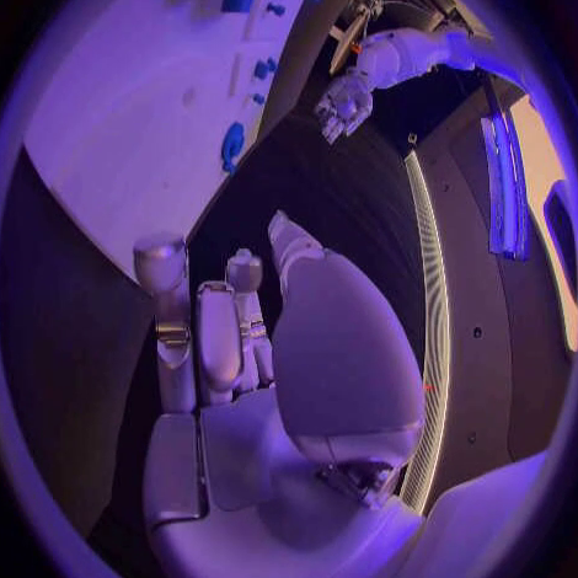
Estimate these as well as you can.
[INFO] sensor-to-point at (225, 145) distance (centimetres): 23.3
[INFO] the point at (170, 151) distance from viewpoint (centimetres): 12.8
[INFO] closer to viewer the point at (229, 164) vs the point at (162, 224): point at (162, 224)
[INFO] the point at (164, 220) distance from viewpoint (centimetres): 17.7
